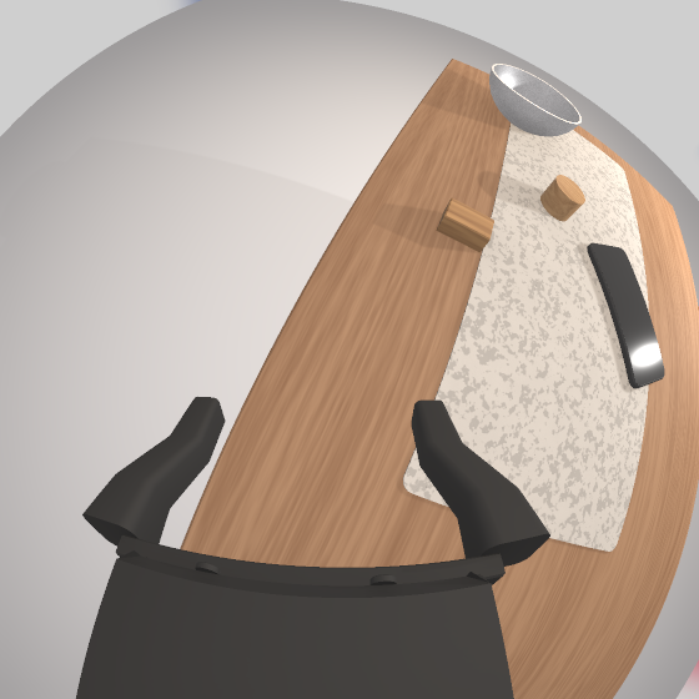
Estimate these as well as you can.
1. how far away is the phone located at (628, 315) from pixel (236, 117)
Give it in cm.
202.2 cm
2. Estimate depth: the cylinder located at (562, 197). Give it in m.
0.241 m
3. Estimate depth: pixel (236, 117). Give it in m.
1.460 m
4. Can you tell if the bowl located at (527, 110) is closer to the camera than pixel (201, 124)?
yep
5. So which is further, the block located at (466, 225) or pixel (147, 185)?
pixel (147, 185)
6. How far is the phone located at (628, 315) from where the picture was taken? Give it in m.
0.234 m
